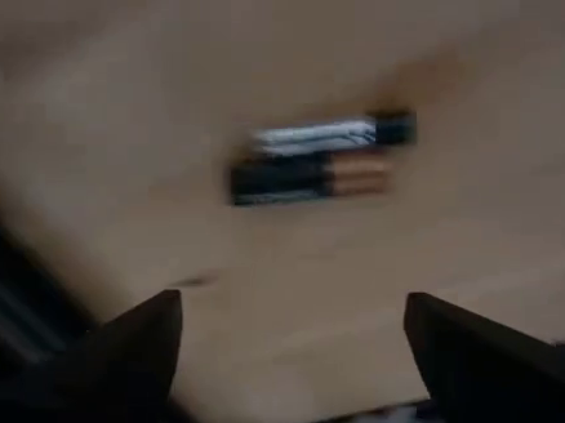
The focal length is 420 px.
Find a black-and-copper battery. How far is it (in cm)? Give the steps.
Location: (316, 176)
Edges: (230, 184), (388, 170)
Size in the image = √((388 - 230)² + (184 - 170)²) = 159 px
Physical size ≈ 5.1 cm
Depth = focal length · physical size / size in the image = 420 · 5.1 / 159 = 13.5 cm
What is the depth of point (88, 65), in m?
0.123
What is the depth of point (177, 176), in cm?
14.2
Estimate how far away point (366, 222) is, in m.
0.147
